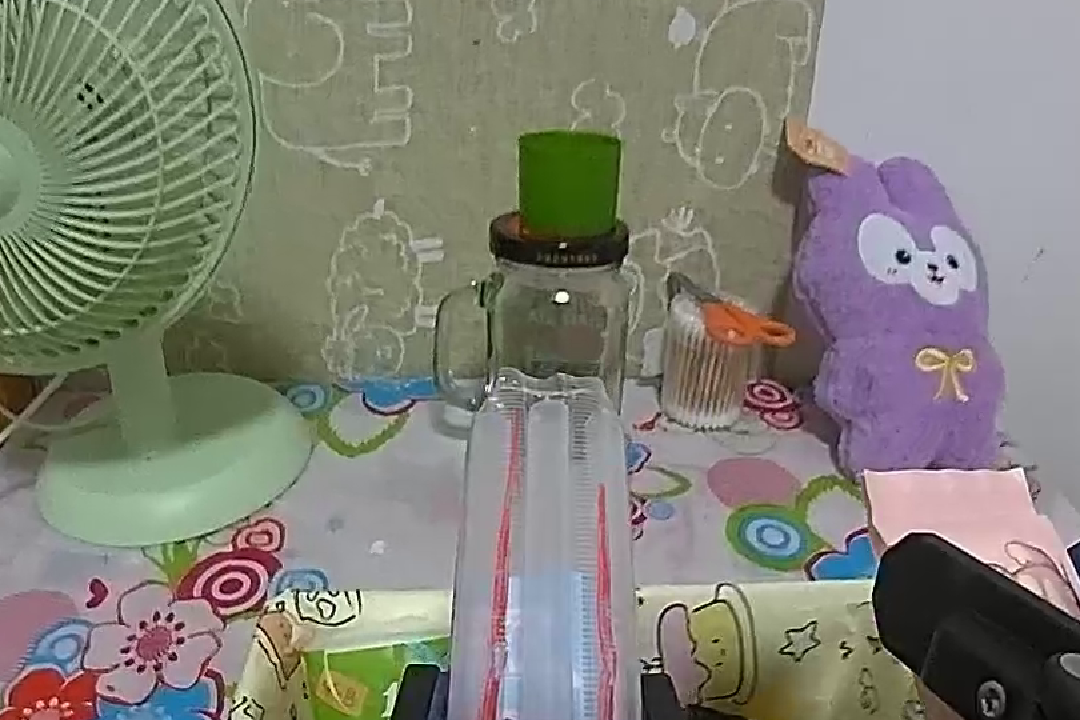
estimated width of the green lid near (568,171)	0.05 meters
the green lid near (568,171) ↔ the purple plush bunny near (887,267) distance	0.21 meters
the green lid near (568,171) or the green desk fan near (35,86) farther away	the green lid
